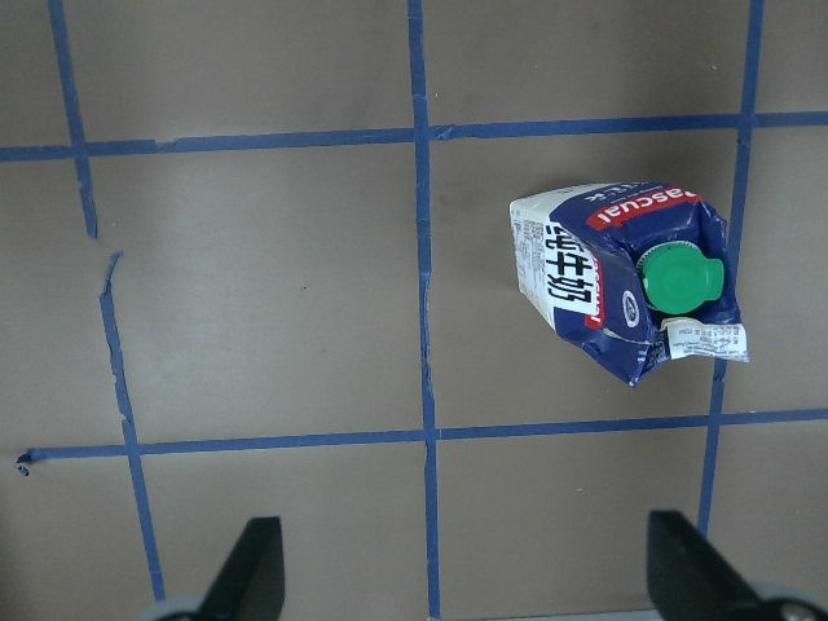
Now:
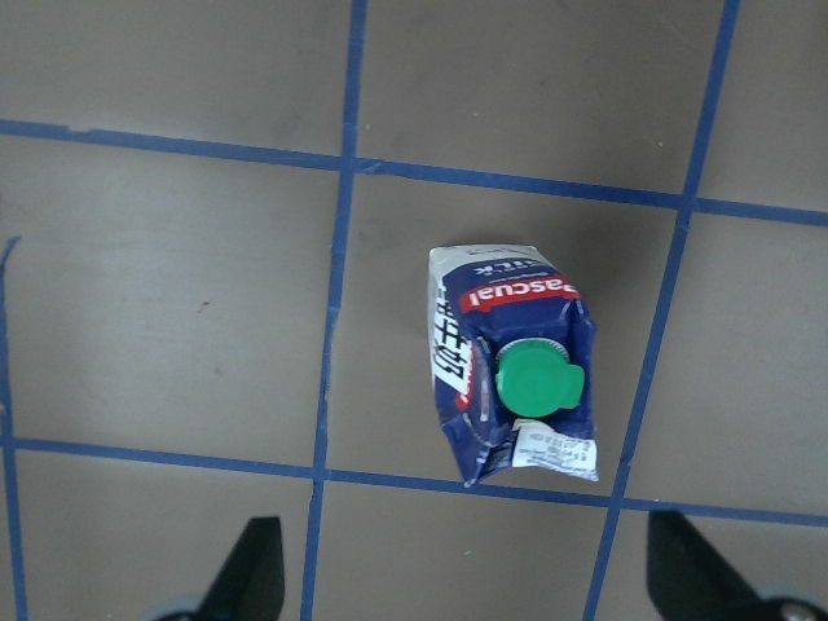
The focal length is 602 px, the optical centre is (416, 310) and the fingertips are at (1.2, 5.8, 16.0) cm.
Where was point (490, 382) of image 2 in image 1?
[640, 286]
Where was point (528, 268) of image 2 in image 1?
[640, 186]
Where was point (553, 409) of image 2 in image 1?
[699, 302]
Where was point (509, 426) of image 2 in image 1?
[657, 326]
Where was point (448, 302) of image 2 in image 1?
[562, 234]
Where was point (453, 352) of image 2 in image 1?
[574, 280]
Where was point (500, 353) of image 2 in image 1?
[640, 261]
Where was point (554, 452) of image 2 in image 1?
[706, 341]
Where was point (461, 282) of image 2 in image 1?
[580, 209]
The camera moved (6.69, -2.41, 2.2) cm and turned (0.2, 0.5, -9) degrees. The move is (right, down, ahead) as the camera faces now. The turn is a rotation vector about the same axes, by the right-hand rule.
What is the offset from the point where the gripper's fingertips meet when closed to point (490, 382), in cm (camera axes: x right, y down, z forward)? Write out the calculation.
Same point in image 1: (640, 286)
Lens distortion: small
Without the rotation = (640, 286) rotated by (-0.2, -0.5, 9) degrees = (635, 323)
Parallax in x = 635 - 490 = 145 px
Pixels from centre = 635 - 416 = 219 px
Depth = (focal length * move right - pixels from centre * move ahead) / parallax = (602 * 6.69 - 219 * 2.2) / 145 = (4027.38 - 481.8) / 145 = 3545.58 / 145 = 24.5 cm
Right of the camera = (x - centre x) * depth / focal length = (490 - 416) * 24.5 / 602 = 3.0 cm
Down from the camera = (y - centre y) * depth / focal length = (382 - 310) * 24.5 / 602 = 2.9 cm
Offset = (right, down, depth) - fingertips = (3.0, 2.9, 24.5) - (1.2, 5.8, 16.0) = (1.8, -2.9, 8.5) cm
Between the fingers? no
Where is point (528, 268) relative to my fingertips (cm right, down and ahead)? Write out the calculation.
Same point in image 1: (640, 186)
Lens distortion: small
Without the rotation = (640, 186) rotated by (-0.2, -0.5, 9) degrees = (650, 225)
Parallax in x = 650 - 528 = 122 px
Pixels from centre = 650 - 416 = 234 px
Depth = (focal length * move right - pixels from centre * move ahead) / parallax = (602 * 6.69 - 234 * 2.2) / 122 = (4027.38 - 514.8) / 122 = 3512.58 / 122 = 28.8 cm
Right of the camera = (x - centre x) * depth / focal length = (528 - 416) * 28.8 / 602 = 5.4 cm
Down from the camera = (y - centre y) * depth / focal length = (268 - 310) * 28.8 / 602 = -2.0 cm
Offset = (right, down, depth) - fingertips = (5.4, -2.0, 28.8) - (1.2, 5.8, 16.0) = (4.2, -7.8, 12.8) cm
Between the fingers? no
